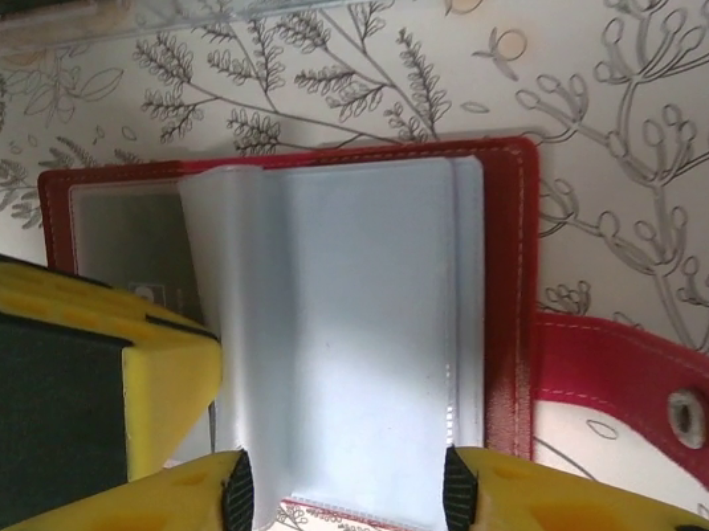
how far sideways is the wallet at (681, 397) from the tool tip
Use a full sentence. Taken left-right from the claw, the wallet at (681, 397) is located 57 mm to the right.
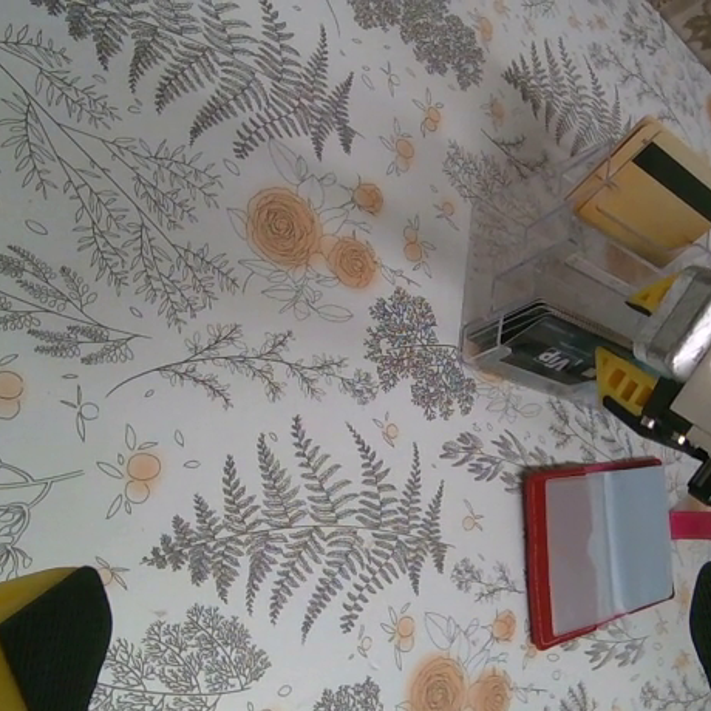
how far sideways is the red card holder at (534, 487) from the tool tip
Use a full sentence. Taken left-right from the claw, the red card holder at (534, 487) is located 86 mm to the right.
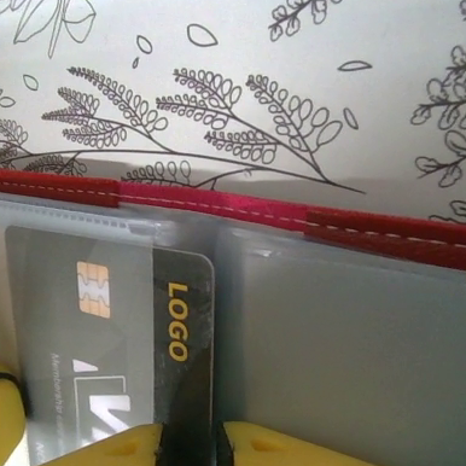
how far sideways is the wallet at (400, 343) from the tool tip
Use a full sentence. Taken left-right from the claw, the wallet at (400, 343) is located 29 mm to the right.
